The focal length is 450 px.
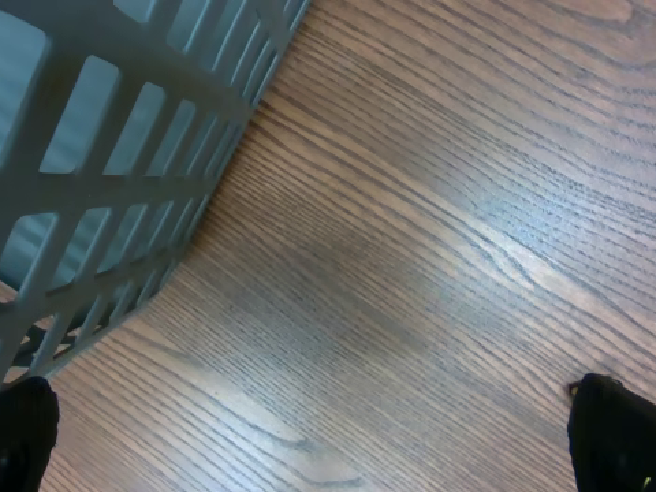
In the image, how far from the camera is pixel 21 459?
0.260 ft

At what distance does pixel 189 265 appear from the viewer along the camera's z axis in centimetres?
26.5

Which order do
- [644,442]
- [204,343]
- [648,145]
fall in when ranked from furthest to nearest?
[204,343] → [648,145] → [644,442]

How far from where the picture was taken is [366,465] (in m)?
0.26

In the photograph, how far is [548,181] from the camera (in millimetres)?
236

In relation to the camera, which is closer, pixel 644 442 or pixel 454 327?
pixel 644 442

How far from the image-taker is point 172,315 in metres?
0.27

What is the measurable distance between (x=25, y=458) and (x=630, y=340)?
266 mm

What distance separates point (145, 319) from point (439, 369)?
0.590ft

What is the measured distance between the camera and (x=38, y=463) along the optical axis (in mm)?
84

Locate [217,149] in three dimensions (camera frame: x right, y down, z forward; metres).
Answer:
(-0.052, -0.045, 0.205)

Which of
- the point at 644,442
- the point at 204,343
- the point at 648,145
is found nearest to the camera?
the point at 644,442

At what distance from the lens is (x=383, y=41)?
0.24 meters

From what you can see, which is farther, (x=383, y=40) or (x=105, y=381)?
(x=105, y=381)

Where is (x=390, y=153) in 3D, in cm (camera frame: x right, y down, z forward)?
(3.3, -5.0, 24.4)

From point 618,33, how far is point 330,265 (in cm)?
18.3

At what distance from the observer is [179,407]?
276 mm

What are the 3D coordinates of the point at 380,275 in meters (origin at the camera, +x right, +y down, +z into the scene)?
(0.029, 0.016, 0.251)

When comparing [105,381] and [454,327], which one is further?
[105,381]

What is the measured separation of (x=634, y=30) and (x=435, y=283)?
0.15 m

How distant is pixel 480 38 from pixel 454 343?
16.1cm

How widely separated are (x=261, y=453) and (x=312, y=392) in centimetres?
5.3

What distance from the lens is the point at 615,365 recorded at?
241 millimetres
